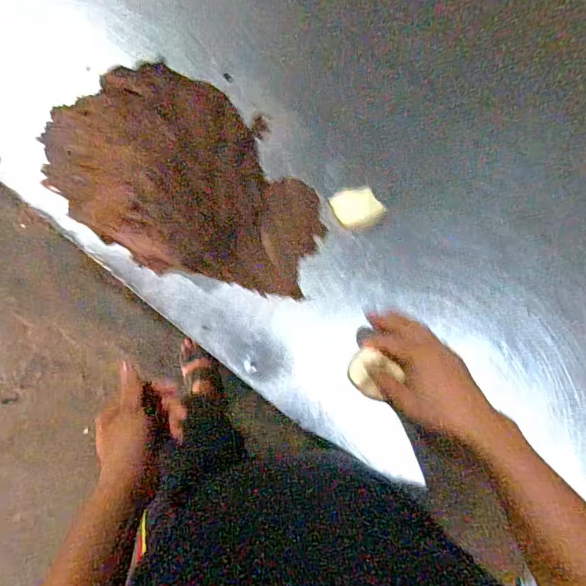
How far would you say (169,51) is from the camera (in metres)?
0.567

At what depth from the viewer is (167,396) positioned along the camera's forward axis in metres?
0.476

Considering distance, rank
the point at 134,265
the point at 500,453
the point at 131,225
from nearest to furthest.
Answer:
the point at 500,453 < the point at 131,225 < the point at 134,265

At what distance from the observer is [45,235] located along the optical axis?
505 mm

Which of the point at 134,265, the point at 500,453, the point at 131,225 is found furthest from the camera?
the point at 134,265

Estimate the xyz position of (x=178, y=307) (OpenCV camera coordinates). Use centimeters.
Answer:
(-14.0, 1.7, 52.2)

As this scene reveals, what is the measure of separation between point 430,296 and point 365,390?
0.143 meters

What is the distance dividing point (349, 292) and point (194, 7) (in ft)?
1.417

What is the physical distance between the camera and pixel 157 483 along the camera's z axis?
16.92 inches

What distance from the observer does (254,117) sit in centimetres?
55.1

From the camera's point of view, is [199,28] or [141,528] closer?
[141,528]

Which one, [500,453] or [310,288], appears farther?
[310,288]

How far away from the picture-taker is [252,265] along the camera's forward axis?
523 millimetres

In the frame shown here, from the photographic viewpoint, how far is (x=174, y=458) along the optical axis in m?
0.450

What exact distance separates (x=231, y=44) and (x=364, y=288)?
36.3cm

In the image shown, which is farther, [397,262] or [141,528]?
[397,262]

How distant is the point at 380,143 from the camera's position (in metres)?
0.524

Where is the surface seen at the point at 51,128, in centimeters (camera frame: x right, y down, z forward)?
(-29.7, -20.2, 52.7)

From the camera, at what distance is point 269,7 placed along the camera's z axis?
1.798 feet

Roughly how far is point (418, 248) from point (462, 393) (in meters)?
0.190

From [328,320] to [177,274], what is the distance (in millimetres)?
194

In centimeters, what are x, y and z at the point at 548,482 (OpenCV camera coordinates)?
(22.4, 16.7, 37.7)

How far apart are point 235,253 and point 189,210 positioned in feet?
0.241
